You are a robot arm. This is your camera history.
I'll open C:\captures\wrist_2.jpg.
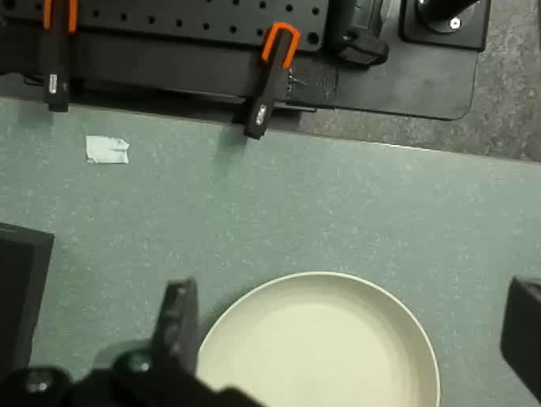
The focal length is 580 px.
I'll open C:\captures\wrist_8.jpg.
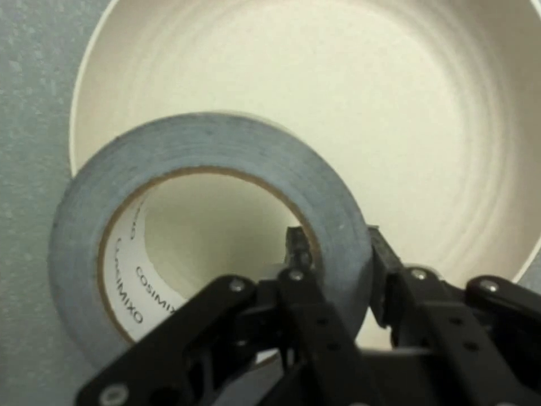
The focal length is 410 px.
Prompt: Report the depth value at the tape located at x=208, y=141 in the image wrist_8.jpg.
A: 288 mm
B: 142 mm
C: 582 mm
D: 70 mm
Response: B

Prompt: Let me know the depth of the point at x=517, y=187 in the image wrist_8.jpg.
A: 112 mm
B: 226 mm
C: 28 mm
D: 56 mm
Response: B

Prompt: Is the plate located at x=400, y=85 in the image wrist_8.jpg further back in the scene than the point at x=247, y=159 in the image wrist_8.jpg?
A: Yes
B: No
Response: A

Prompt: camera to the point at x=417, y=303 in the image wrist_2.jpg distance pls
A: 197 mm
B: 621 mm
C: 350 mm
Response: B

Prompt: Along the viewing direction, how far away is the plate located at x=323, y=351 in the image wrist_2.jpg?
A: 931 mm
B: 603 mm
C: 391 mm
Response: B

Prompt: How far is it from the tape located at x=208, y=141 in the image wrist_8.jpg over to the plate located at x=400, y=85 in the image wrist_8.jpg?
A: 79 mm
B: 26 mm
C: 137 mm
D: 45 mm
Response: C

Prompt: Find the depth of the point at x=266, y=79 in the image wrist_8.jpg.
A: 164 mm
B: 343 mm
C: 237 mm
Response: C

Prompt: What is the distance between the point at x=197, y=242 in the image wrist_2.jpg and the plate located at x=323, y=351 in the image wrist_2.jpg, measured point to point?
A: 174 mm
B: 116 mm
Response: A

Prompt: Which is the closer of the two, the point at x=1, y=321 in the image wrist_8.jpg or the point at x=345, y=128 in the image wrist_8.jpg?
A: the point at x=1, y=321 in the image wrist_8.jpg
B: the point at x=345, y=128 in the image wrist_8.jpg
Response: B

